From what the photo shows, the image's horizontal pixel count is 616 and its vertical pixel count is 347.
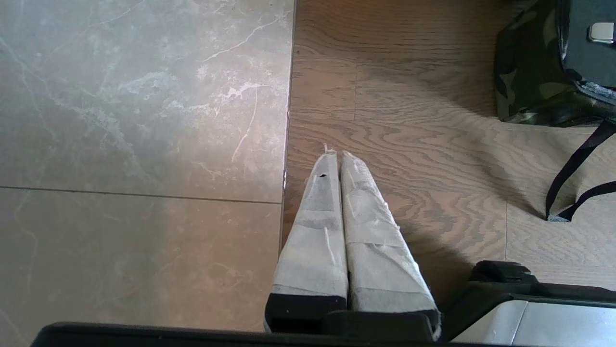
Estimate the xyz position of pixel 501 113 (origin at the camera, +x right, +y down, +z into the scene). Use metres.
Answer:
(0.377, -0.125, 0.609)

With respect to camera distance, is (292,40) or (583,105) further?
(292,40)

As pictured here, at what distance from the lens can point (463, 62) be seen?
630mm

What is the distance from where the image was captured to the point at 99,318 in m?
0.563

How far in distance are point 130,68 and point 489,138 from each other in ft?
2.360

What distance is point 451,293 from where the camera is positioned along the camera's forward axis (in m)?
0.604

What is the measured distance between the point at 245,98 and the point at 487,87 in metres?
0.484

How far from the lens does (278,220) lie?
0.594m

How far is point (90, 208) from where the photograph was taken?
0.575 meters

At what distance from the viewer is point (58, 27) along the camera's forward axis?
1.983ft

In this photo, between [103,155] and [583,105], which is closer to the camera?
[583,105]

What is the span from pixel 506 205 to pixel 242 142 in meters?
0.532

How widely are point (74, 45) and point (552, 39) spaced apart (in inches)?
33.06

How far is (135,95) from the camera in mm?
599

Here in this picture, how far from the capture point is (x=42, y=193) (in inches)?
22.72

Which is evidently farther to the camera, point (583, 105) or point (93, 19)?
point (93, 19)

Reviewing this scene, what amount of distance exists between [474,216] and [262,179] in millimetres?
421

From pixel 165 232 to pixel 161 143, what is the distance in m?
0.167

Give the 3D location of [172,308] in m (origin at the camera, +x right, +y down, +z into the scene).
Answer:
(-0.249, 0.237, 0.567)

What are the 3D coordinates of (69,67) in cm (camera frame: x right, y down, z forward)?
(-46.1, -21.2, 59.8)

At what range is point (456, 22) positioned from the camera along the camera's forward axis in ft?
2.080
